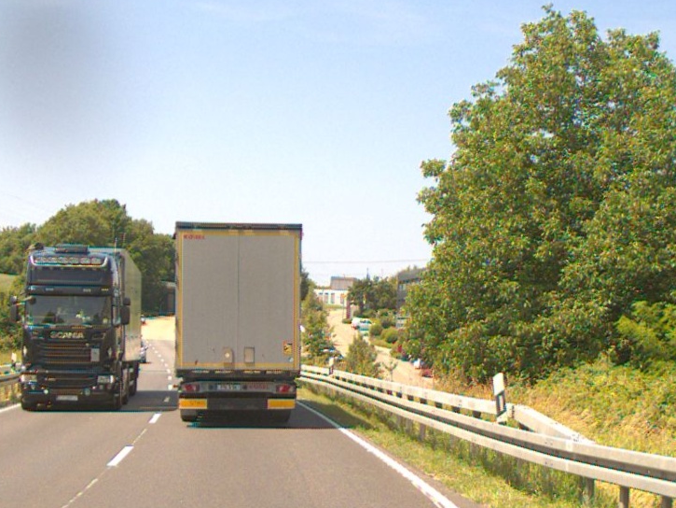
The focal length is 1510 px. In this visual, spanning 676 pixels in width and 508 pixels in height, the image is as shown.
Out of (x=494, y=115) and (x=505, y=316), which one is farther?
(x=494, y=115)

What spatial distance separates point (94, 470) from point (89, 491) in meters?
3.10

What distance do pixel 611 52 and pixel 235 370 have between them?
2426 cm

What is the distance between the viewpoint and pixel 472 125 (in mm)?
48672

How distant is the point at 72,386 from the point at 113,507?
76.5 feet

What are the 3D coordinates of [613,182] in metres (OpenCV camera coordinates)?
(8.29, -2.02, 45.83)

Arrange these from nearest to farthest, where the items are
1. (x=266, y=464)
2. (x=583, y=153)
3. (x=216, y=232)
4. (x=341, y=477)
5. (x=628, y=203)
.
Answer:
1. (x=341, y=477)
2. (x=266, y=464)
3. (x=216, y=232)
4. (x=628, y=203)
5. (x=583, y=153)

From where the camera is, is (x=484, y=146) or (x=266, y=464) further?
(x=484, y=146)

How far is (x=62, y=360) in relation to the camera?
38.2m

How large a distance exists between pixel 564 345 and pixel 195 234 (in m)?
17.7

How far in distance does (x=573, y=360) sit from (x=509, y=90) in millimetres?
8640

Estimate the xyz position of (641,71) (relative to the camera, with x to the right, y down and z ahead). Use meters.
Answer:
(9.49, -5.40, 47.63)

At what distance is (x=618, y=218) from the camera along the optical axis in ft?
143

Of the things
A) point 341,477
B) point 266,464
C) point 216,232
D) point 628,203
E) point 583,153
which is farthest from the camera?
point 583,153

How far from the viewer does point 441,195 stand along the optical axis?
162ft

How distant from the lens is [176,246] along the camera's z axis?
29391 mm

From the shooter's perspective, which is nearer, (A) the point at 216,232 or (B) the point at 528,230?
(A) the point at 216,232

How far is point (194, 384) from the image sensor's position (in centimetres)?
3209

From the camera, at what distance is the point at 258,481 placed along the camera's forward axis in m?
18.4

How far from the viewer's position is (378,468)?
2035 cm

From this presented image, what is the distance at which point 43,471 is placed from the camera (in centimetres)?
1996

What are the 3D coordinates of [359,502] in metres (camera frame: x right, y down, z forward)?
(0.23, 2.55, 16.09)

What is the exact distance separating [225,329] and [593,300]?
17510mm
